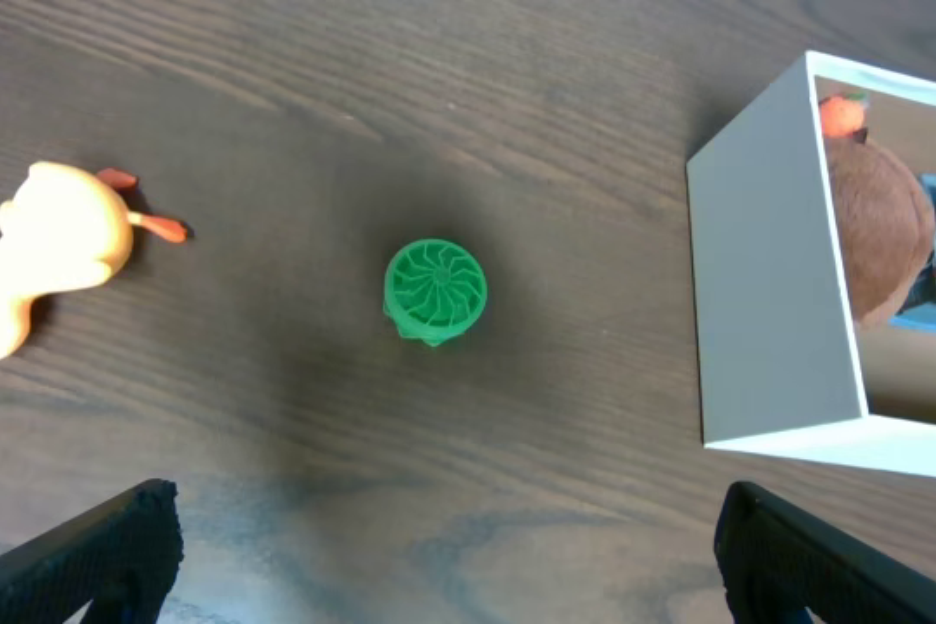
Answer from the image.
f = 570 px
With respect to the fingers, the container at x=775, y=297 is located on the right.
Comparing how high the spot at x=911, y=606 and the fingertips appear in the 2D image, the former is lower.
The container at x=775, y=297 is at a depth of 27.0 cm.
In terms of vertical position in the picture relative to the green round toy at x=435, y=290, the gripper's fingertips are further down.
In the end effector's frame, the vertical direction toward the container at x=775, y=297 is down.
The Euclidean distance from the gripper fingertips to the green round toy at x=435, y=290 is 18.8 cm.
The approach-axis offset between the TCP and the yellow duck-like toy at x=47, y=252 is 15.2 cm.
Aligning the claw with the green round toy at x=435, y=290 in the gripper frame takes 0.2 cm left and 4.0 cm down.
